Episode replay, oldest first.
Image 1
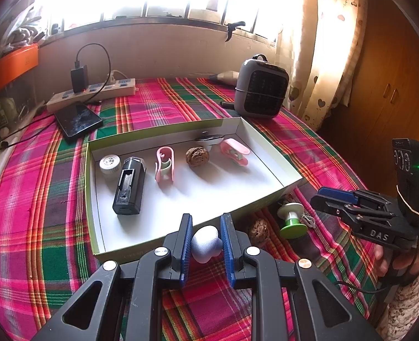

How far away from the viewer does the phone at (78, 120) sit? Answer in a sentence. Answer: It's about 24.2 cm away.
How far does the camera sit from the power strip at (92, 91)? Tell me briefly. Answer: Close to 31.1 cm.
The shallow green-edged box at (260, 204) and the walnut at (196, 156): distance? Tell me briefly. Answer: roughly 9.3 cm
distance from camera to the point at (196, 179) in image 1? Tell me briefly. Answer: Somewhere near 20.9 cm.
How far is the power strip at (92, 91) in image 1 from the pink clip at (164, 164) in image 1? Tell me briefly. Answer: Roughly 32.0 cm.
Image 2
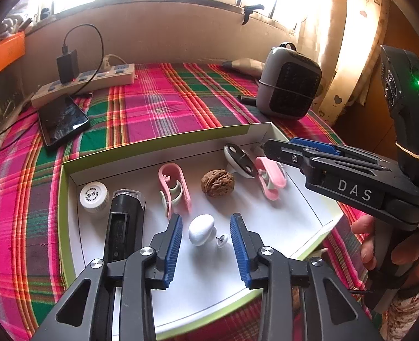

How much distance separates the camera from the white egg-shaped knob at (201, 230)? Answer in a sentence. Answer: I'd estimate 11.4 cm.
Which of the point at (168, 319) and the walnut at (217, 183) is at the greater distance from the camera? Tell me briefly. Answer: The walnut at (217, 183), by depth.
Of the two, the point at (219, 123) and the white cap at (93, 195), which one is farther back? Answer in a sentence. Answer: The point at (219, 123) is the farther one.
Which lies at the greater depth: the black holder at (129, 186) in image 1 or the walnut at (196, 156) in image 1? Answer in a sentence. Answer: My answer is the walnut.
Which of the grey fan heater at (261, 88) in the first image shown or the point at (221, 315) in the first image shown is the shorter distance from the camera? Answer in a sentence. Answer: I'd say the point at (221, 315) in the first image shown.
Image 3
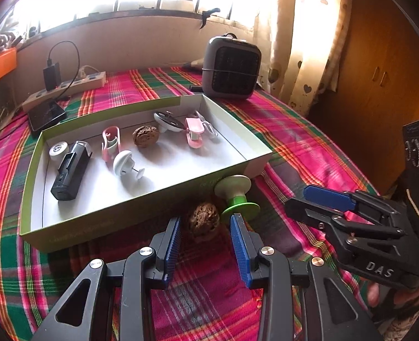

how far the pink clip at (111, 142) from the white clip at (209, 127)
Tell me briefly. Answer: Just about 12.4 cm.
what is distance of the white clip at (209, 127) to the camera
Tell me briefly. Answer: Estimated at 22.1 cm.
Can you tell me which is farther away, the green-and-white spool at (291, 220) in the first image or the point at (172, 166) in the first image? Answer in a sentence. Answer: The point at (172, 166) in the first image is the farther one.
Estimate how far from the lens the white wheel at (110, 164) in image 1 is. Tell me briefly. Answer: About 17.5 cm from the camera.
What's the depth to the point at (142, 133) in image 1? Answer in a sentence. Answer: The point at (142, 133) in image 1 sits about 20.9 cm away.
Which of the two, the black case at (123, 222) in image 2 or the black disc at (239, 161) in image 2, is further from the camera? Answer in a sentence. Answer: I think the black disc.
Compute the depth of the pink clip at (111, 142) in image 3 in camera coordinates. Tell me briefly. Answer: 16.7 cm from the camera.
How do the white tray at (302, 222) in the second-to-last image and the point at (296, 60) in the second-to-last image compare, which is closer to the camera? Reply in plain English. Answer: The white tray at (302, 222) in the second-to-last image, by the look of it.
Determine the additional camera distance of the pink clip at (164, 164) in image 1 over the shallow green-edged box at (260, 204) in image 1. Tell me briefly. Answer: Estimated 2.8 cm.
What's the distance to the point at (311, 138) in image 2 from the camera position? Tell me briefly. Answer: Roughly 28.6 cm.
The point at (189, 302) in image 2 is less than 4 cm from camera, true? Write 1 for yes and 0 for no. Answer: 0
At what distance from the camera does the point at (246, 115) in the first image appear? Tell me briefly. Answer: Maybe 35.9 cm.
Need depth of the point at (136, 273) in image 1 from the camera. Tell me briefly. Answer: Looks like 5.7 cm.
